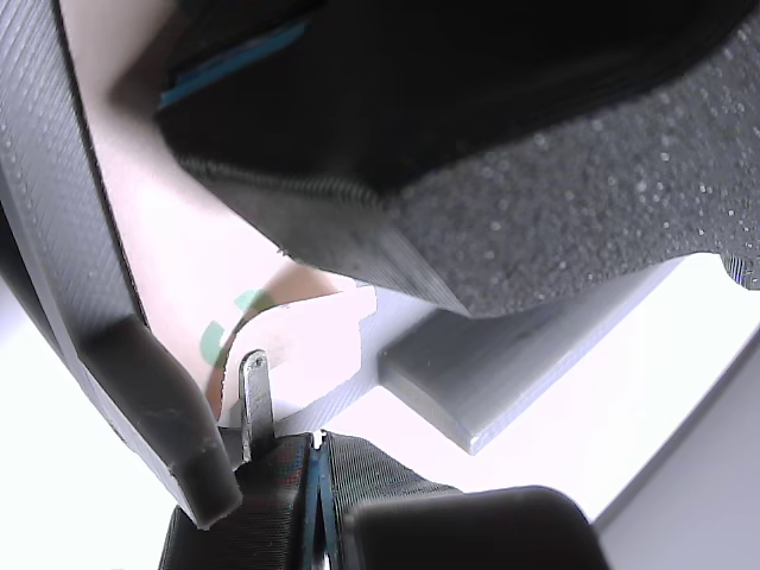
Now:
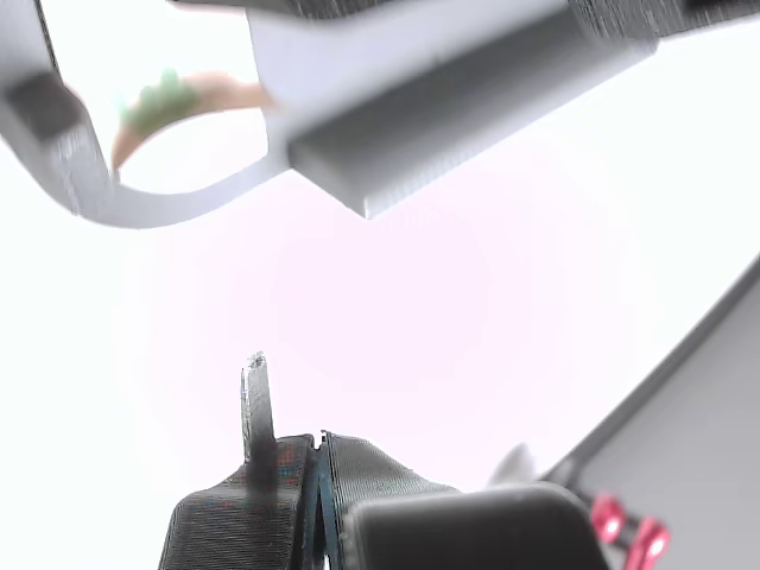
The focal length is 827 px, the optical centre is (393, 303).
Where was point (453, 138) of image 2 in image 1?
[552, 353]
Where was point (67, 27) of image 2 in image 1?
[157, 278]
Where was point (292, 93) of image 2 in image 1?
[388, 312]
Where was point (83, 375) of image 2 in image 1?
out of view
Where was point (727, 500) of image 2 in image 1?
out of view
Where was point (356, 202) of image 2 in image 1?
[461, 435]
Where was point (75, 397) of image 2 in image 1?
out of view
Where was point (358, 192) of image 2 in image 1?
[463, 426]
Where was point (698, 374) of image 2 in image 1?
[691, 455]
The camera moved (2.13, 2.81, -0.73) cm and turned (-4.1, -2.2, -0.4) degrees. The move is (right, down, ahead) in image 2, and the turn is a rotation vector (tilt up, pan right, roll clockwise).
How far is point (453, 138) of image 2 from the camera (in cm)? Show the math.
In image 1: (552, 353)
Lens distortion: small
With the camera's turn undone = (552, 353) rotated by (4.1, 2.2, 0.4) degrees = (585, 295)
Parallax in y = 295 - 138 = 157 px
Pixels from centre = 295 - 303 = -8 px
Depth = (focal length * move down - pixels from centre * move ahead) / parallax = (827 * 2.81 - (-8) * (-0.73)) / 157 = (2323.87 - 5.84) / 157 = 2318.03 / 157 = 14.8 cm
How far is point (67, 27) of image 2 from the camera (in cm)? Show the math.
In image 1: (157, 278)
Lens distortion: too large to triangulate
Estimated depth ~ 9.6 cm
